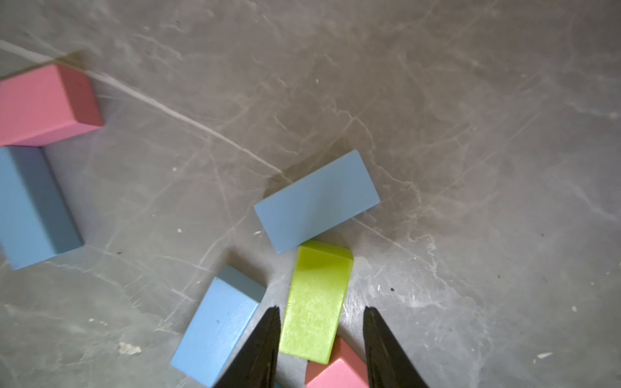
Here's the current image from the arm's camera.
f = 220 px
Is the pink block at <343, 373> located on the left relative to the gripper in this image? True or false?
False.

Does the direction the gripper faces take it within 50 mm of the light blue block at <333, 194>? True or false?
True.

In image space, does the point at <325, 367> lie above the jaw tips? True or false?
False.

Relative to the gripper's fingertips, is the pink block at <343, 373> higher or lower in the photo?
The pink block at <343, 373> is lower in the photo.

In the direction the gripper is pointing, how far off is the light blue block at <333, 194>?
It's 3.9 cm.

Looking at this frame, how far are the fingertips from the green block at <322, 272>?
I estimate 2.2 cm.

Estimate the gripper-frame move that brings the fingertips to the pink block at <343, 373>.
Move 1.5 cm right, 5.3 cm down and 0.7 cm forward.

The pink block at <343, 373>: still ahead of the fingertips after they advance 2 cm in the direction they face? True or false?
False.

